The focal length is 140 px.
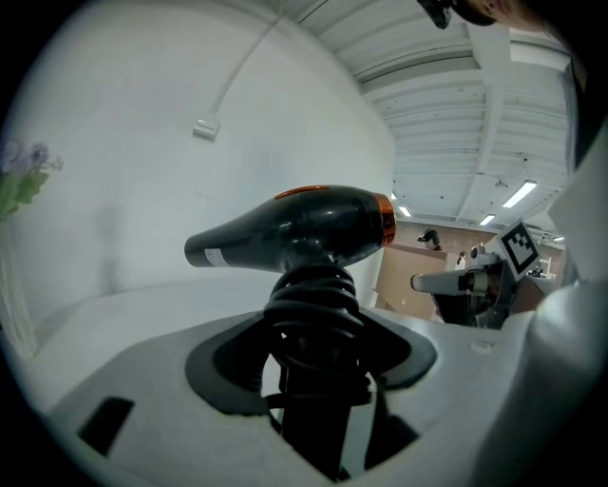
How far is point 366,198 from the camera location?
121mm

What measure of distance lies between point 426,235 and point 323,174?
1054mm

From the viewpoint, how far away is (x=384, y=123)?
138.7cm

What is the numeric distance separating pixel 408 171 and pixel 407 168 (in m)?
0.117

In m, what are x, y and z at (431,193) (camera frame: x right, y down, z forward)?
(3.144, -1.208, 2.801)

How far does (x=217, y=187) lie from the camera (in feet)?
1.622

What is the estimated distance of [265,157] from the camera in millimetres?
597

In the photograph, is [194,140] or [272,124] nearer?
[194,140]

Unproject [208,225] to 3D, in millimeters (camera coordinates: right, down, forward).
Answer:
(-381, -63, 497)

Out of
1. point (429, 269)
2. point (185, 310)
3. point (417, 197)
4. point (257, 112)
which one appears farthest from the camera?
point (417, 197)

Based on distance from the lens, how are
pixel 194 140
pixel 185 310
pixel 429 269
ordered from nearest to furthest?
1. pixel 194 140
2. pixel 185 310
3. pixel 429 269

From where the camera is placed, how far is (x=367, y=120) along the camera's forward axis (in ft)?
3.653

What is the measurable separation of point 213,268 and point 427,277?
67.1 centimetres

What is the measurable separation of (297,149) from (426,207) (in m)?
5.080

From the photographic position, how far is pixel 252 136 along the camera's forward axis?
1.753 ft

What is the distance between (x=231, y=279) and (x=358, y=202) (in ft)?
2.068

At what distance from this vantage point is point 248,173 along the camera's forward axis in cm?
56.4

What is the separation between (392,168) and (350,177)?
1.146 metres

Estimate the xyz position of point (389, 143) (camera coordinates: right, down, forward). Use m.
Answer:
(1.090, -1.296, 1.506)

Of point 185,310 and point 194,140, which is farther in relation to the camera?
point 185,310

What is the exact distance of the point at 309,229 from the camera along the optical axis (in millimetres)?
115

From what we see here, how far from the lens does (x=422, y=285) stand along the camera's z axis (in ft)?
0.583

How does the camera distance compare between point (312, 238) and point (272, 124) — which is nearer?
point (312, 238)
